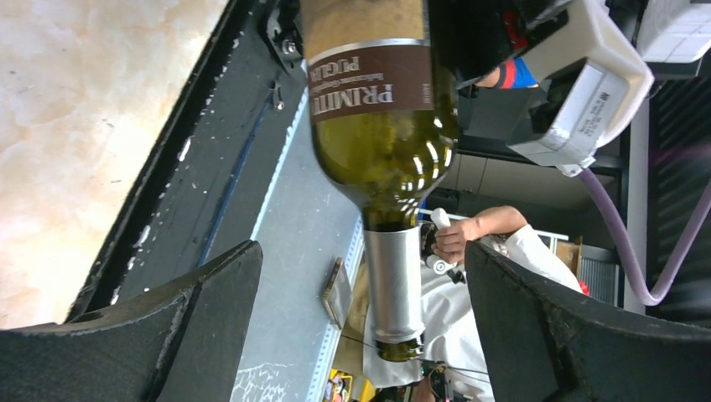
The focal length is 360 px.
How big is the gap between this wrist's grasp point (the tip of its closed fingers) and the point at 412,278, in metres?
0.04

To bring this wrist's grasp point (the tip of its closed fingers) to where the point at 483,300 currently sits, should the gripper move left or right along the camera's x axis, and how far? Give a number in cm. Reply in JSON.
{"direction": "right", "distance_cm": 4.2}

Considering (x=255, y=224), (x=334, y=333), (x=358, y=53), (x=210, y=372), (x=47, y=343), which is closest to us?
(x=47, y=343)

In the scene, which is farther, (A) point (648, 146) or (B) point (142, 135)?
(A) point (648, 146)

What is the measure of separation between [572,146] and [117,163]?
238 mm

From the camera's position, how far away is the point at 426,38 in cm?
15.0

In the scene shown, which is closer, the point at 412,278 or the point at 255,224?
the point at 412,278

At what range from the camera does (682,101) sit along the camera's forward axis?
3683mm

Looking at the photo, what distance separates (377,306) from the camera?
182 millimetres

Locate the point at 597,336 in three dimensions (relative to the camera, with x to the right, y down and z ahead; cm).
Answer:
(4.3, 2.5, 6.5)

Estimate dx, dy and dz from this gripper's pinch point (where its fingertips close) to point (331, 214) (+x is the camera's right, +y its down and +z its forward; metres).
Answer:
(-0.046, 0.002, 0.414)

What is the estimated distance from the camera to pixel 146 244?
0.763 feet

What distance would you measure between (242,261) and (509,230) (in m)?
0.91

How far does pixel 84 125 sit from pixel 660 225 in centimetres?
467.9

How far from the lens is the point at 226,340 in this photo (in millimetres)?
112

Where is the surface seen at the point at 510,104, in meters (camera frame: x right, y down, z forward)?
(1.744, -1.136, 4.228)

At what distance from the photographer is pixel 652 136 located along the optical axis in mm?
4056

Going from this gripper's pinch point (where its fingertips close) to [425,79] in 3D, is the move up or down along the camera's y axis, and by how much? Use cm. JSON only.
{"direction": "up", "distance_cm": 7.0}

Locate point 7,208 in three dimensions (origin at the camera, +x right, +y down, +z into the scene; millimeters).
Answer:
(-156, 3, 158)

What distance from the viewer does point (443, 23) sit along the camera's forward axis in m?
0.18

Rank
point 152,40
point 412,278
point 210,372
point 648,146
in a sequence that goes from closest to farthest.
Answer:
point 210,372 → point 412,278 → point 152,40 → point 648,146

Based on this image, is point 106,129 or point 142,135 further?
point 142,135

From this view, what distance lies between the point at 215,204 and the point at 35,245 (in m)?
0.13

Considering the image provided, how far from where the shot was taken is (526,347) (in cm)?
9.3

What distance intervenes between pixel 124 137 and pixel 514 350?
221mm

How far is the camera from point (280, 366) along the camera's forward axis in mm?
475

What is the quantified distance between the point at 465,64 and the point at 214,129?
0.19m
